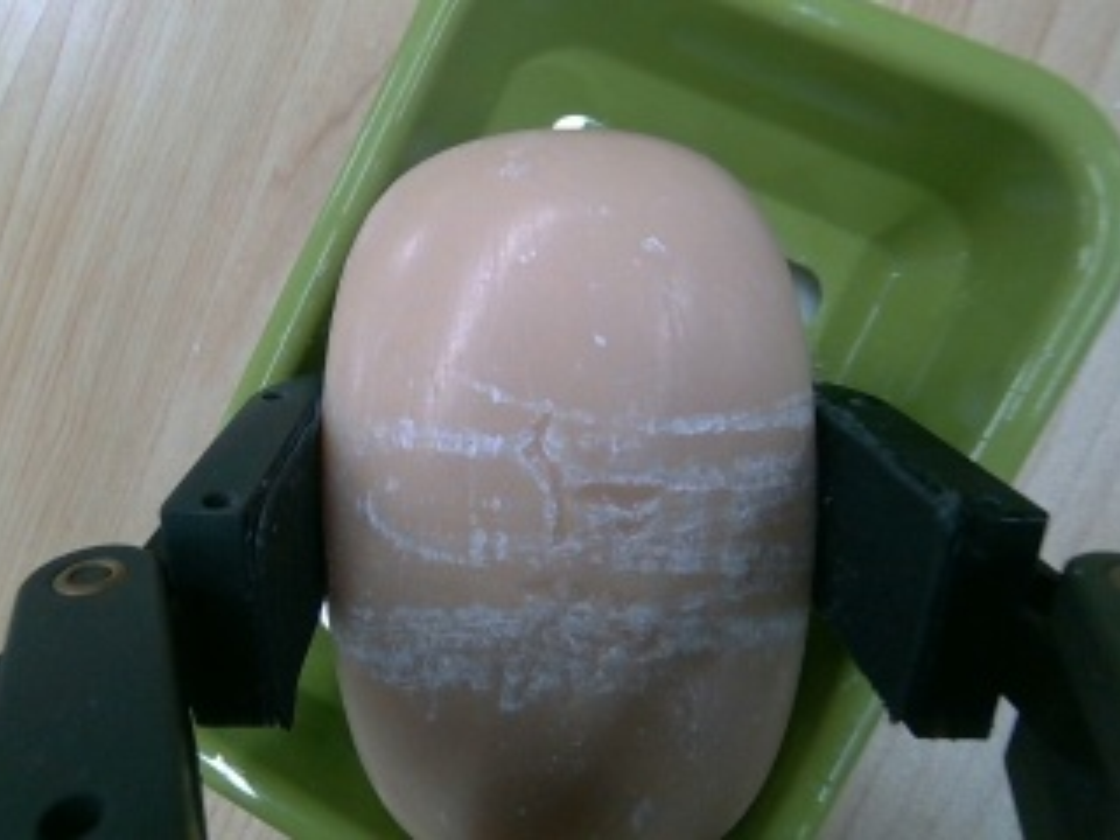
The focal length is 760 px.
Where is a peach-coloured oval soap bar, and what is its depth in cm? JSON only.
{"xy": [568, 393], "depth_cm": 6.8}
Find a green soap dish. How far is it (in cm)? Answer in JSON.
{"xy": [932, 169], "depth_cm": 9.8}
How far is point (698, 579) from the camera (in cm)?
7.1
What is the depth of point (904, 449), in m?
0.071
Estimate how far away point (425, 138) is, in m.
0.101
